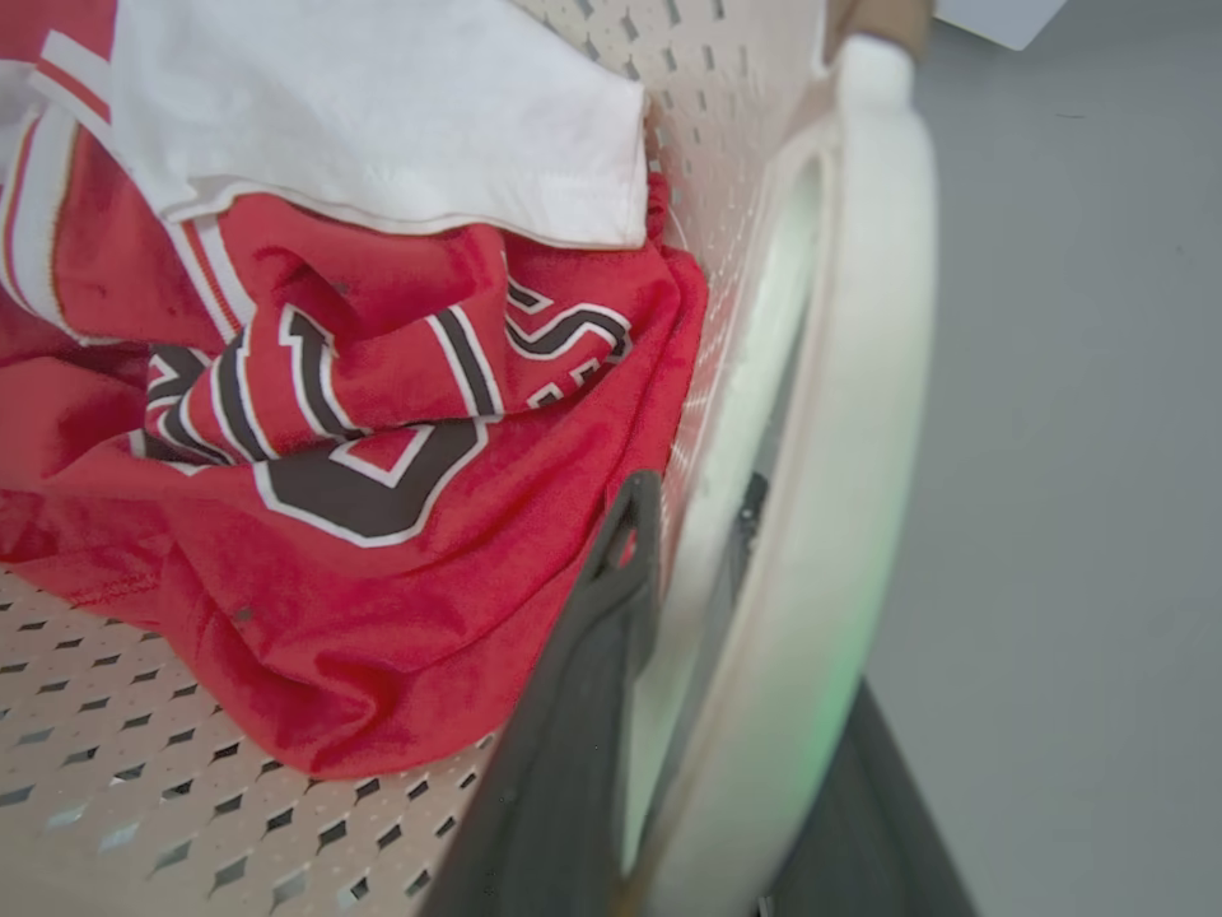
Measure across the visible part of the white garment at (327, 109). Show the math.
True size ≈ 13.5 cm
Endpoints: (111, 95), (640, 130)
Apparent size = sqrt((640 - 111)^2 + (130 - 95)^2) = 530 px
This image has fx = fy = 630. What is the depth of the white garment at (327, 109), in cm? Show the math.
Depth = focal length * true size / apparent size = 630 * 13.5 / 530 = 16.0 cm
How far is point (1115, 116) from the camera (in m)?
0.437
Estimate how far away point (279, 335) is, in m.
0.156
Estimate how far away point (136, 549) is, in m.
0.186
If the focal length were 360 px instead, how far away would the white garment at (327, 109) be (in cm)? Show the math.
Depth = focal length * true size / apparent size = 360 * 13.5 / 530 = 9.2 cm
